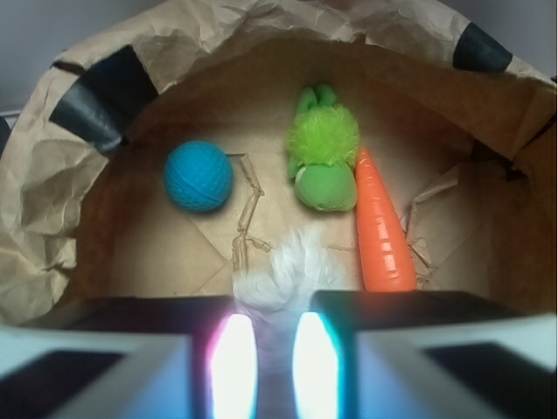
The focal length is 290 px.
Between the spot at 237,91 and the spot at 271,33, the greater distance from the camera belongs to the spot at 237,91.
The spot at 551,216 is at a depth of 13.1 cm.
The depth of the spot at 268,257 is 18.4 cm.
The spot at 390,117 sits 18.1 cm from the camera.
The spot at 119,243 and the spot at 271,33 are 15.4 cm apart.
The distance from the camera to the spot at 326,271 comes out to 17.6 cm.
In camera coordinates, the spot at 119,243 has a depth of 18.8 cm.
